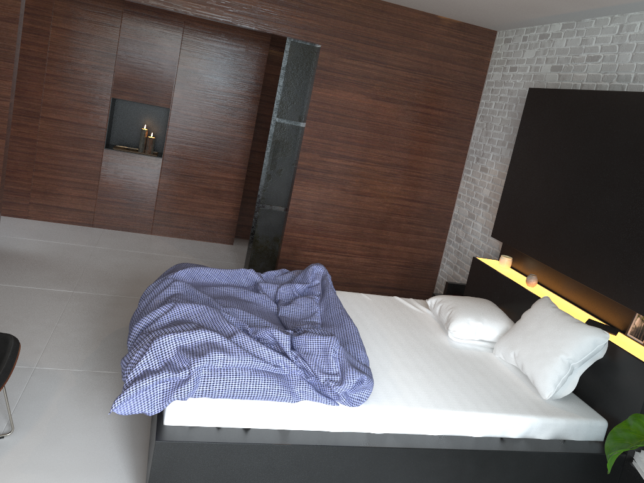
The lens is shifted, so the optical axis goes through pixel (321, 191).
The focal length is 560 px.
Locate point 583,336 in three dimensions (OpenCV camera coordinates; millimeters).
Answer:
(1308, 722, 2780)

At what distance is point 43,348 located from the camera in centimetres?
312

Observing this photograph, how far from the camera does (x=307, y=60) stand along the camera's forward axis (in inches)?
180

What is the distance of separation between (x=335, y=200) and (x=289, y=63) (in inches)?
47.8

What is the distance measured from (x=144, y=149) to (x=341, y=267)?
2.32m

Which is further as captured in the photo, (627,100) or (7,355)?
(627,100)

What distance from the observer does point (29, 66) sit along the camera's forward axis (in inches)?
201

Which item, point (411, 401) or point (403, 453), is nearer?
point (403, 453)

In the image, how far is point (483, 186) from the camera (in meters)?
4.65

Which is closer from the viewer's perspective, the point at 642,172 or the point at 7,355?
the point at 7,355

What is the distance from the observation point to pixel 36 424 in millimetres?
2482

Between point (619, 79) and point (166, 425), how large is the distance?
3.15m

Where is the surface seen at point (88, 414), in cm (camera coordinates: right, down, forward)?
(-110, 105, 263)

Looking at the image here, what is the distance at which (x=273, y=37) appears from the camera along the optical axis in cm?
584

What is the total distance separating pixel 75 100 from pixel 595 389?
482 cm

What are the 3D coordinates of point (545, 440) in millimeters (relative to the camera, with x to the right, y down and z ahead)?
(1038, 1154, 2579)

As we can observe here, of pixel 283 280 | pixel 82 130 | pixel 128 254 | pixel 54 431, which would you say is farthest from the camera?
pixel 82 130

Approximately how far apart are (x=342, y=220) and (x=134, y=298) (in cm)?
181

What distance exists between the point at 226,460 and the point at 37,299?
2.24 metres

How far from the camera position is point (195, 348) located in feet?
7.28

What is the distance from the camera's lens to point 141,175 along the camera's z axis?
5530mm

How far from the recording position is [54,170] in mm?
5325

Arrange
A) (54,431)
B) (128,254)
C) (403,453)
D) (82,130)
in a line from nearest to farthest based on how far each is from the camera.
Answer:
(403,453) → (54,431) → (128,254) → (82,130)
